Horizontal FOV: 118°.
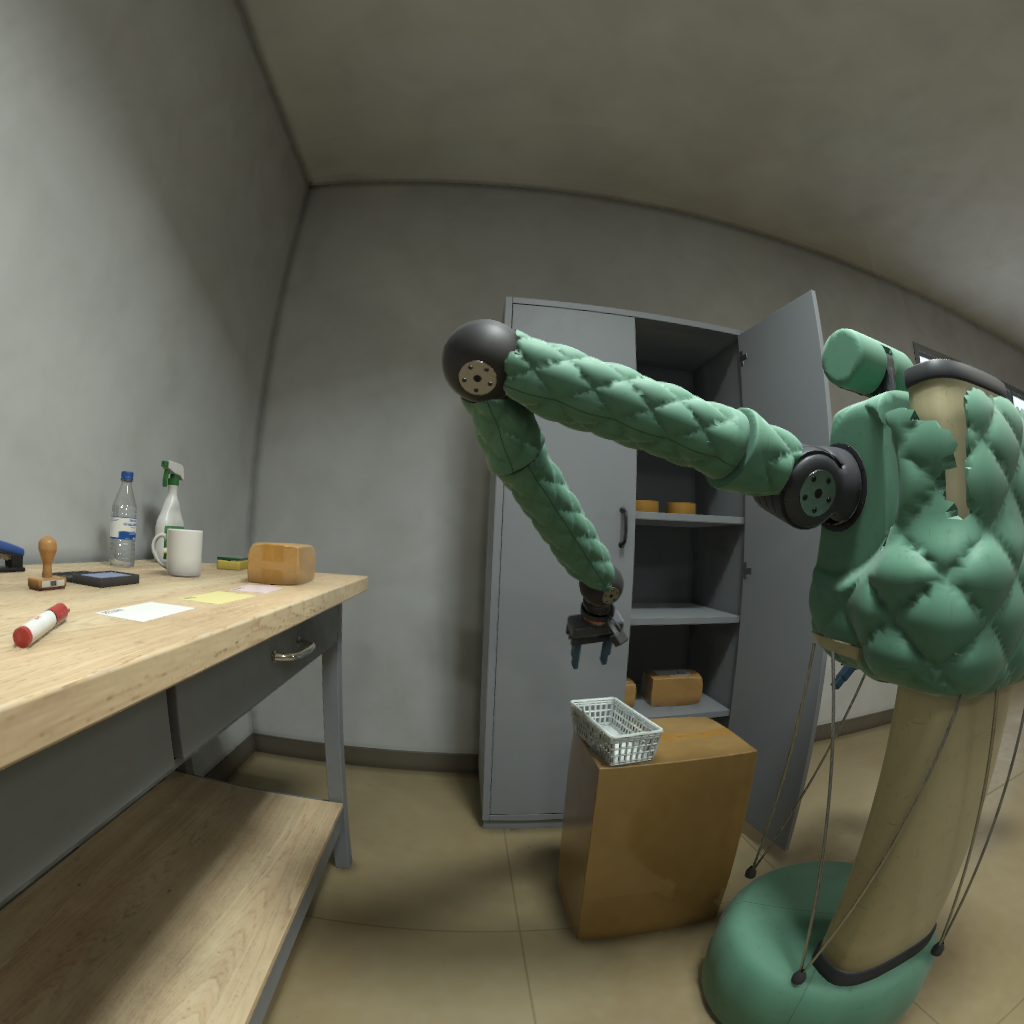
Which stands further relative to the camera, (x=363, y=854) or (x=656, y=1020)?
(x=363, y=854)

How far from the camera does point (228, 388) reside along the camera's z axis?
158.0 centimetres

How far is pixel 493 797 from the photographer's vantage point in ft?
4.756

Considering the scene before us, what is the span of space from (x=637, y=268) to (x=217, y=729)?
233.4cm

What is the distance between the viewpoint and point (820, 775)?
166.5 cm

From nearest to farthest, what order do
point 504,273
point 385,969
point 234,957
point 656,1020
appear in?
point 234,957
point 656,1020
point 385,969
point 504,273

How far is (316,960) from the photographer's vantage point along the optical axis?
0.734m

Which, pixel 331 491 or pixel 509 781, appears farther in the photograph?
pixel 331 491

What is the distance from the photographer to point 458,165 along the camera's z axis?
190.7 centimetres

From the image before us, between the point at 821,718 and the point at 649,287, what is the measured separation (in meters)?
2.315

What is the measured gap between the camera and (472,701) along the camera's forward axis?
191.5cm

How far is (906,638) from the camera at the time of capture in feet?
1.663

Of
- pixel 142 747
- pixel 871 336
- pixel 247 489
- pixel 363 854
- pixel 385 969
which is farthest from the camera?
pixel 871 336

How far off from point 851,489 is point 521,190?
83.84 inches

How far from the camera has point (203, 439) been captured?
143.8 centimetres

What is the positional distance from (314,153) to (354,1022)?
296.9cm

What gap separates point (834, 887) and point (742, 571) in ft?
3.582

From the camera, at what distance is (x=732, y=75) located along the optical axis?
119.1 centimetres

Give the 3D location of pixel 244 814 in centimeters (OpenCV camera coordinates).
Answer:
(-68.5, 77.5, 97.6)

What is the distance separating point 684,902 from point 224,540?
188.1 cm

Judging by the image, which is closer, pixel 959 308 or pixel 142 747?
pixel 142 747

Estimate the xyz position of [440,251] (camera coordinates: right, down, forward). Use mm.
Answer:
(-323, -1175, 2011)

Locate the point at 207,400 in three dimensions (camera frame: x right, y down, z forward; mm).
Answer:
(-1034, -378, 1436)
